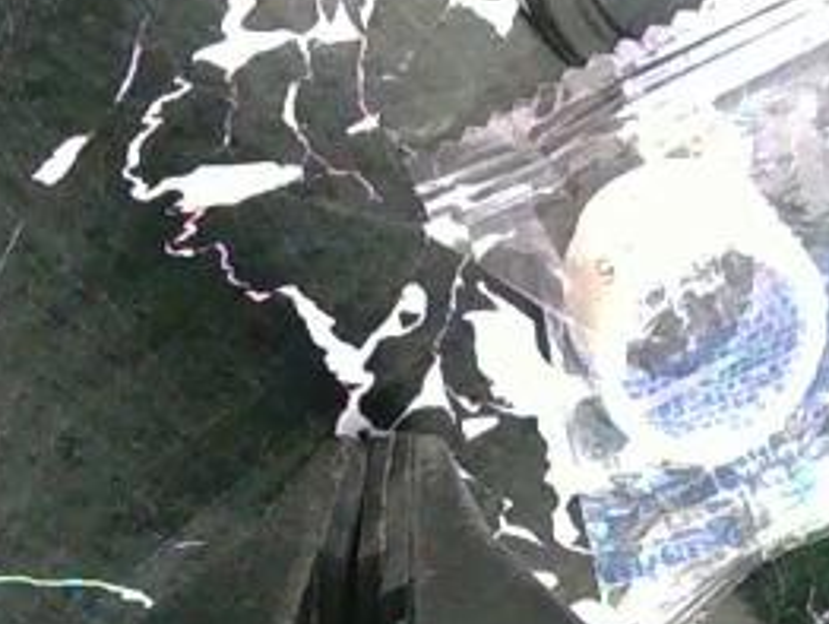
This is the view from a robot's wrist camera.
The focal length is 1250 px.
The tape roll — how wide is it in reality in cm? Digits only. 2.8
